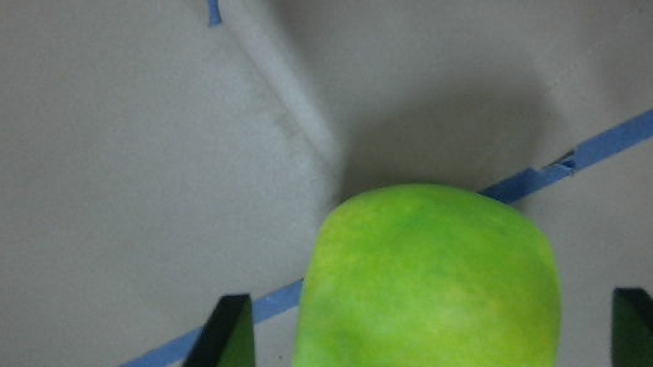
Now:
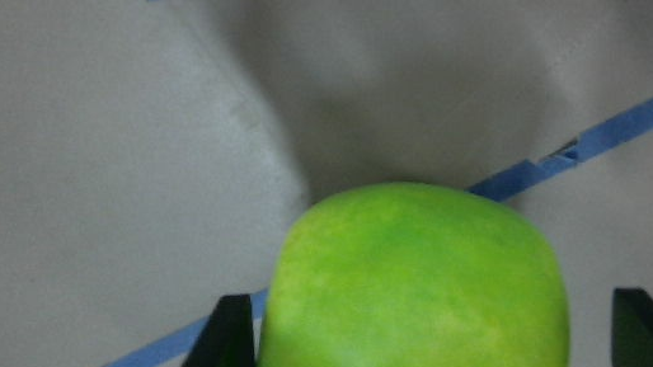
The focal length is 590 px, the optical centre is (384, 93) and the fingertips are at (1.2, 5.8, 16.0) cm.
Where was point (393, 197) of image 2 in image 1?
[413, 193]
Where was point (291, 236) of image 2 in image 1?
[326, 225]
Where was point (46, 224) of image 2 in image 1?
[108, 219]
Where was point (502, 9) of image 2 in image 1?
[509, 37]
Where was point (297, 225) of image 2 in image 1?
[331, 216]
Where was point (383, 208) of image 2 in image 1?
[404, 202]
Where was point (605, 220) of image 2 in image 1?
[600, 223]
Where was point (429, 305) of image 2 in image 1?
[441, 280]
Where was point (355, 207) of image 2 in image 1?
[380, 201]
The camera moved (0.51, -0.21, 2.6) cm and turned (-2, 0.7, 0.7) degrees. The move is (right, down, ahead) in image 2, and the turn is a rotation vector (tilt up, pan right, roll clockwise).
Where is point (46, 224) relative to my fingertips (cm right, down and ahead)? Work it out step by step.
In image 1: (108, 219)
Lens distortion: small
With the camera's turn undone = (108, 219) rotated by (2, -0.7, -0.7) degrees = (103, 202)
Shift in x = 103 - 46 = 57 px
Pixels from centre = 103 - 384 = -281 px
Depth = (focal length × move right - pixels from centre × move ahead) / shift = (590 × 0.51 - (-281) × 2.6) / 57 = (300.9 - (-730.6)) / 57 = 1031.5 / 57 = 18.1 cm
Right of the camera = (x - centre x) × depth / focal length = (46 - 384) × 18.1 / 590 = -10.4 cm
Down from the camera = (y - centre y) × depth / focal length = (224 - 93) × 18.1 / 590 = 4.0 cm
From the fingertips = (right, down, depth) - fingertips = (-10.4, 4.0, 18.1) - (1.2, 5.8, 16.0) = (-11.6, -1.8, 2.1) cm
Between the fingers? no
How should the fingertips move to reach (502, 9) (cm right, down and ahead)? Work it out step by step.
In image 1: (509, 37)
Lens distortion: small
With the camera's turn undone = (509, 37) rotated by (2, -0.7, -0.7) degrees = (501, 15)
Shift in y = 15 - 9 = 6 px, too small to triangulate
Depth ≈ 15.1 cm
Right of the camera = (x - centre x) × depth / focal length = (502 - 384) × 15.1 / 590 = 3.0 cm
Down from the camera = (y - centre y) × depth / focal length = (9 - 93) × 15.1 / 590 = -2.1 cm
From the fingertips = (right, down, depth) - fingertips = (3.0, -2.1, 15.1) - (1.2, 5.8, 16.0) = (1.8, -7.9, -0.9) cm
Between the fingers? no
